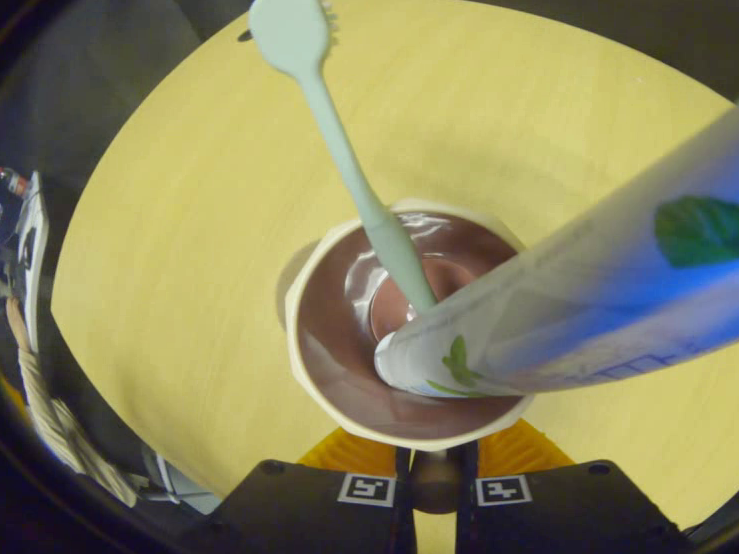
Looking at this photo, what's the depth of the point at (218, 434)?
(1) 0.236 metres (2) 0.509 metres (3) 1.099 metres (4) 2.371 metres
(1) 0.236 metres
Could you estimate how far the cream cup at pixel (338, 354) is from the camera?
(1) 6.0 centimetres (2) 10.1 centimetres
(2) 10.1 centimetres
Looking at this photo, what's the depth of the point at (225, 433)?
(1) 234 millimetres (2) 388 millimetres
(1) 234 millimetres
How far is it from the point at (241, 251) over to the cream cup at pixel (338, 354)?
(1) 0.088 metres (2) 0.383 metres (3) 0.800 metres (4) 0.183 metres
(4) 0.183 metres
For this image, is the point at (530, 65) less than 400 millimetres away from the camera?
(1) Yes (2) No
(1) Yes
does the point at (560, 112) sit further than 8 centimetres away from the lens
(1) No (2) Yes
(2) Yes
